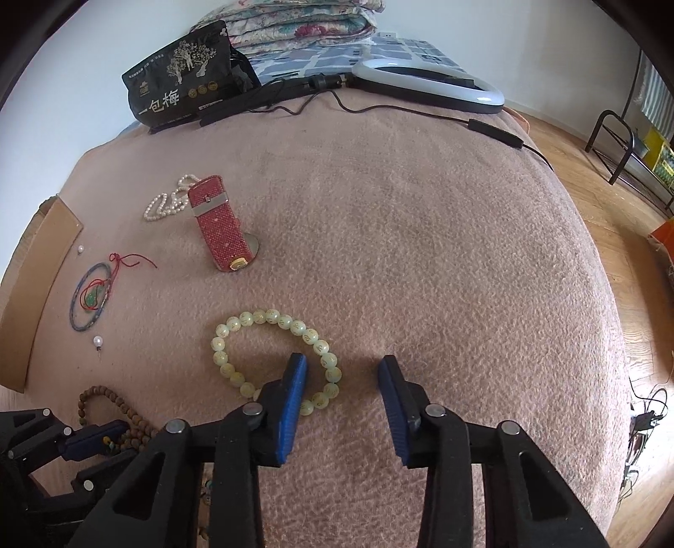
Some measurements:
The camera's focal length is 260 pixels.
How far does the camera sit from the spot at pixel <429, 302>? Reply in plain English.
From the lens, the spot at pixel <429, 302> is about 13.3 centimetres away.
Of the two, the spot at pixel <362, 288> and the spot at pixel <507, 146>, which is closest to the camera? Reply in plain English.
From the camera's viewpoint, the closer of the spot at pixel <362, 288> and the spot at pixel <507, 146> is the spot at pixel <362, 288>.
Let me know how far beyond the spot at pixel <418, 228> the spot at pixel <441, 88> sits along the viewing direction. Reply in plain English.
How much farther the spot at pixel <441, 88> is than the spot at pixel <418, 228> from the camera: 7.8 centimetres.
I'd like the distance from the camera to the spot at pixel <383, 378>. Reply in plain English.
The z-distance from the camera to the spot at pixel <383, 378> is 10.8 centimetres.
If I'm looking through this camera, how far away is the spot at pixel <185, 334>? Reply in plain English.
The spot at pixel <185, 334> appears at a camera distance of 13.3 centimetres.
